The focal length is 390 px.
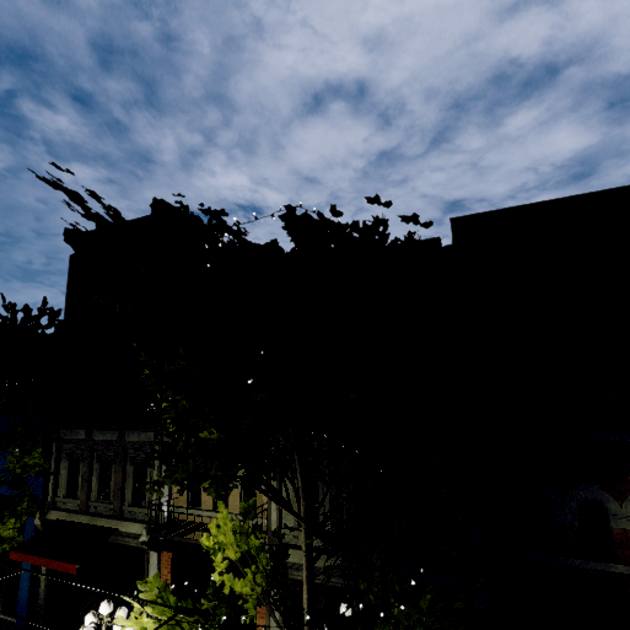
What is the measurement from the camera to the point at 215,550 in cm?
803

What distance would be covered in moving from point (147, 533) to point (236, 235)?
345 inches

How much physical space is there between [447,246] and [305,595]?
26.4 feet

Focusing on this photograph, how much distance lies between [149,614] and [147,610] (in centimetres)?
37

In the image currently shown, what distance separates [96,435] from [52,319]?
472cm

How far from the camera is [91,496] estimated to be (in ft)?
44.1

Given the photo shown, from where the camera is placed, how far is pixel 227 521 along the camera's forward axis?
786cm

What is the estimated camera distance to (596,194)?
891 centimetres

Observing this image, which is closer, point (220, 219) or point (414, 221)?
point (414, 221)

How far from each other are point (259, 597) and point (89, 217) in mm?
7440

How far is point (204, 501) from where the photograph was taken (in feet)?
38.7

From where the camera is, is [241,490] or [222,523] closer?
[222,523]

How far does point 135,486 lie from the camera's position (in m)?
12.8

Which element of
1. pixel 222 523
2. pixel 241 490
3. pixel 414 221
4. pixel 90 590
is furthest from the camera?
pixel 90 590

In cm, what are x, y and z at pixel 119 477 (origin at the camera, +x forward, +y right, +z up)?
(1287, -658, -542)

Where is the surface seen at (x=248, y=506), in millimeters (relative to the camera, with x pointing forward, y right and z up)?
(8247, -1427, -4047)

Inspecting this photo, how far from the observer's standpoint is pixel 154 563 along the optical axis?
1151 centimetres

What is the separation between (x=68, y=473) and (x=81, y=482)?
102 centimetres

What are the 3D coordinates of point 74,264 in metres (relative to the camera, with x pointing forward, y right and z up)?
(15.60, -9.85, 2.08)

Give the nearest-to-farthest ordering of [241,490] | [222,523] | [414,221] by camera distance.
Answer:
[414,221], [222,523], [241,490]

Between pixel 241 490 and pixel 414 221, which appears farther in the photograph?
pixel 241 490

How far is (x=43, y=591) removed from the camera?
13281 millimetres

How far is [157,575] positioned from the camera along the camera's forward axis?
17.4 feet
